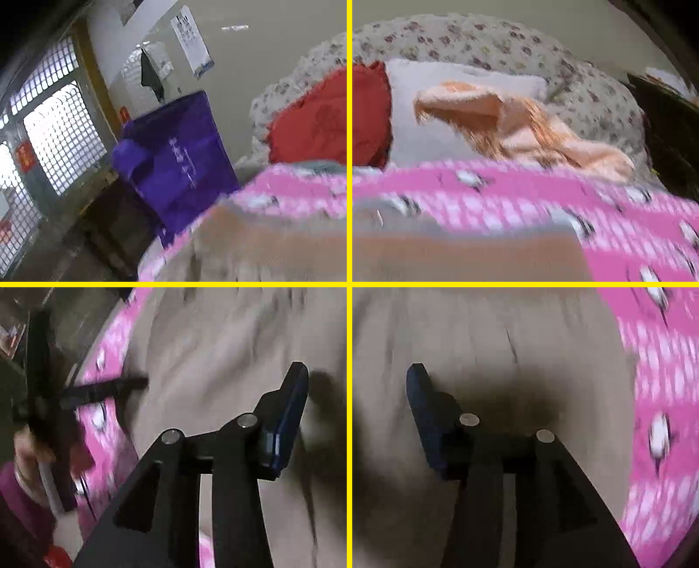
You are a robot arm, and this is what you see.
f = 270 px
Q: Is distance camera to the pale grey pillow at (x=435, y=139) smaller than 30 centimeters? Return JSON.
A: {"result": false}
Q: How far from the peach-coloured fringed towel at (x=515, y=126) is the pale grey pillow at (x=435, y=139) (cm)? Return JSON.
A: {"result_cm": 17.8}
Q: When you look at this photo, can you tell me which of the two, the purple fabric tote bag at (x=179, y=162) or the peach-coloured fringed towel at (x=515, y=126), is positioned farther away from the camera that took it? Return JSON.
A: {"result": "purple fabric tote bag"}
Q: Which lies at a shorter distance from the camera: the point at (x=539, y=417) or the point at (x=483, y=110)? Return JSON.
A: {"result": "point at (x=539, y=417)"}
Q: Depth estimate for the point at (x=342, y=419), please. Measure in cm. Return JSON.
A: {"result_cm": 12.1}
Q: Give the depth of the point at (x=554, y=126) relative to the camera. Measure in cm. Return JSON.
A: {"result_cm": 31.9}
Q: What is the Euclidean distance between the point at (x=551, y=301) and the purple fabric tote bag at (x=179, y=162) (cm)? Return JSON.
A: {"result_cm": 69.5}
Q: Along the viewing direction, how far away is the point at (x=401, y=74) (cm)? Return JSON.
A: {"result_cm": 46.7}
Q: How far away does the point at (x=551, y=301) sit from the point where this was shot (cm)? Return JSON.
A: {"result_cm": 12.0}
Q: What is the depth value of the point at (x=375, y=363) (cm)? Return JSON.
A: {"result_cm": 13.7}
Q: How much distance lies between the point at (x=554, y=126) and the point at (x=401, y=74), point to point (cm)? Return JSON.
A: {"result_cm": 37.0}
